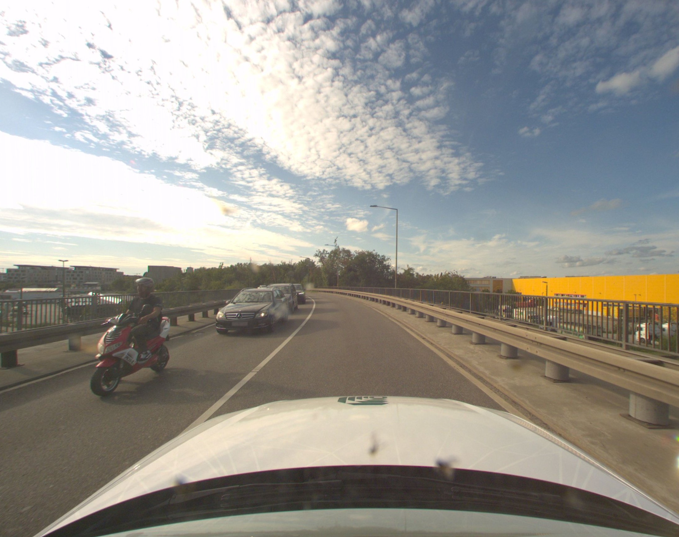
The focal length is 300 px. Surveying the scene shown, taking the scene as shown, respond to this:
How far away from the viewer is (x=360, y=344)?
24.8 ft

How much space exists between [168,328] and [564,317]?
365 inches

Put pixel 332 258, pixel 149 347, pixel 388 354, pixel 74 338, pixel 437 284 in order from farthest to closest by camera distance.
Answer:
pixel 332 258
pixel 437 284
pixel 74 338
pixel 388 354
pixel 149 347

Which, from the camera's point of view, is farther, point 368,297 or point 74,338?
point 368,297

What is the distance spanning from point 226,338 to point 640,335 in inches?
390

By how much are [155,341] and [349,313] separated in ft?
34.5

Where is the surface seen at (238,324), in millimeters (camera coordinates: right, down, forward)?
(-3062, 1687, 9442)

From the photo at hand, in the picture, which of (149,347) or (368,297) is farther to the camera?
(368,297)

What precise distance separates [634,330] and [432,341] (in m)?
3.99

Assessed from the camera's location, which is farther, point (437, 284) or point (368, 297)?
point (437, 284)

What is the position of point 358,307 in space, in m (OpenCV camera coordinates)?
(1.26, 2.46, 19.20)

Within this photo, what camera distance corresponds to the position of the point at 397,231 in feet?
93.7

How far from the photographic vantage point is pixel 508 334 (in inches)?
194

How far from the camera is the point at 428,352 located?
6.32 meters

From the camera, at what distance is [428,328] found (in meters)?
9.08

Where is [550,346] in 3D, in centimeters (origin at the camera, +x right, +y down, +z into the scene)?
(284, 103, 385)

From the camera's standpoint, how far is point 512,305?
10049mm

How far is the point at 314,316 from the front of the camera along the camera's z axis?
1420cm

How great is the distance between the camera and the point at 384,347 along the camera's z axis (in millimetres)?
7017

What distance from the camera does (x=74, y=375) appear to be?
18.7 feet

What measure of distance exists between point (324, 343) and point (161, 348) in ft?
11.7

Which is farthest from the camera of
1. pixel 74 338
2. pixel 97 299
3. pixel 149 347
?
pixel 97 299

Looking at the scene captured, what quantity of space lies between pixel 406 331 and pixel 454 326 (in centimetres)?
159
